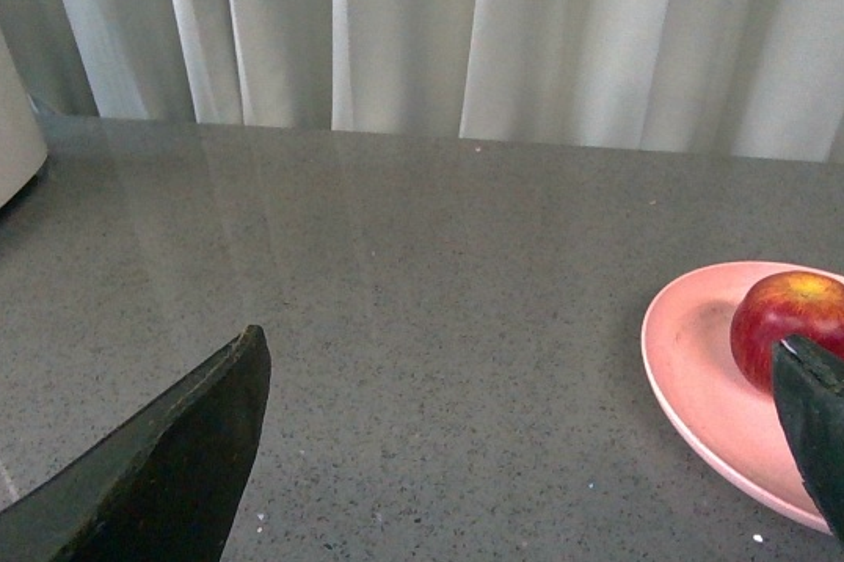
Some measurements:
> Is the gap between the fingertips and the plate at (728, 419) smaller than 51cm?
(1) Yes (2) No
(1)
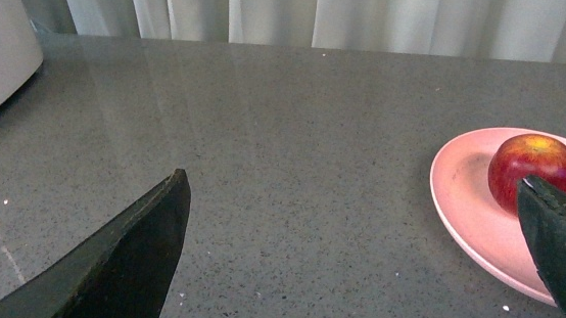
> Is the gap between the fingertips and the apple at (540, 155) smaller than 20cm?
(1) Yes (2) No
(2)
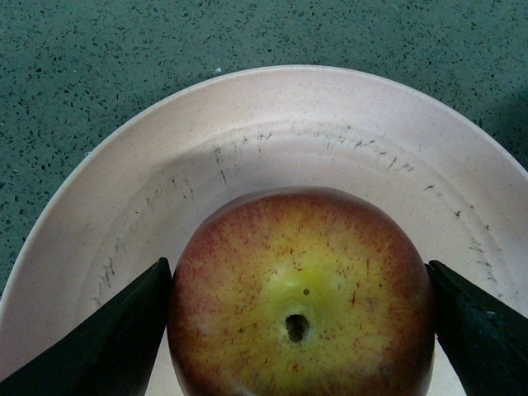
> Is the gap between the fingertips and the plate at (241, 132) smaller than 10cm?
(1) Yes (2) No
(1)
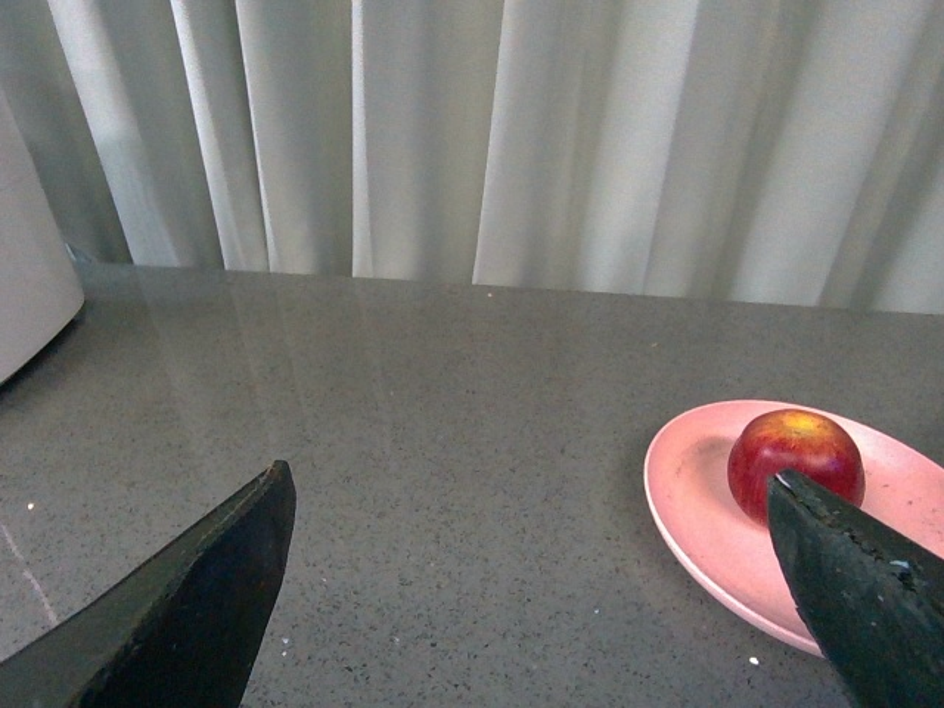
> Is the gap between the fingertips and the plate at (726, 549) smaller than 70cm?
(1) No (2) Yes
(2)
